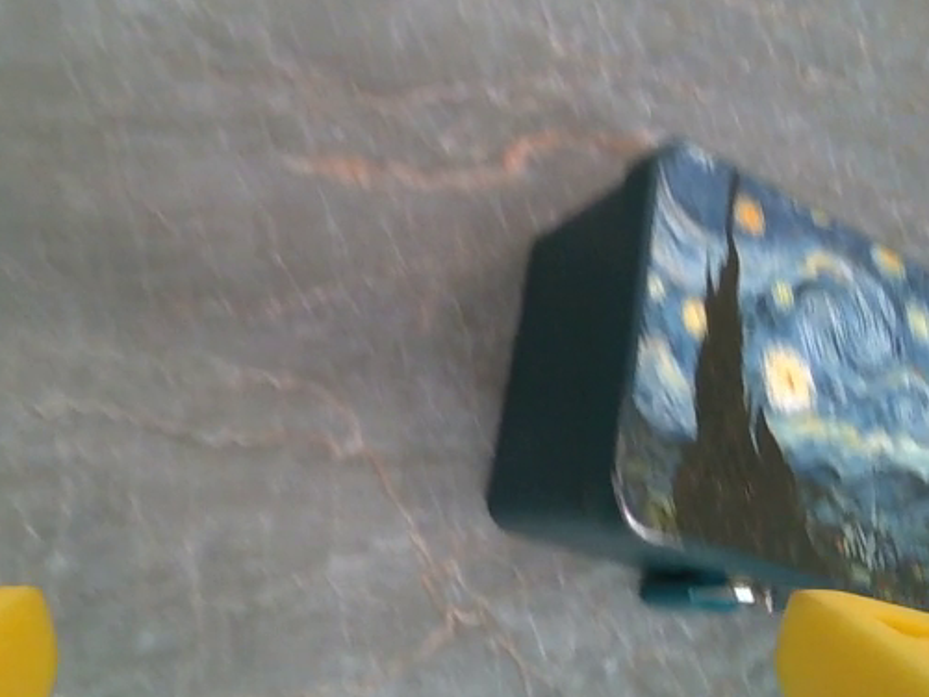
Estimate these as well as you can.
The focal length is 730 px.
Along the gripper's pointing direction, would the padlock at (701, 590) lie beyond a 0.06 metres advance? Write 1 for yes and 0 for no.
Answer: 1
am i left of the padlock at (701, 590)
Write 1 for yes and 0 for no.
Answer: 1
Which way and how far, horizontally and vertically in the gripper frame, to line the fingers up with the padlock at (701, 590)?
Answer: right: 0.101 metres, down: 0.113 metres
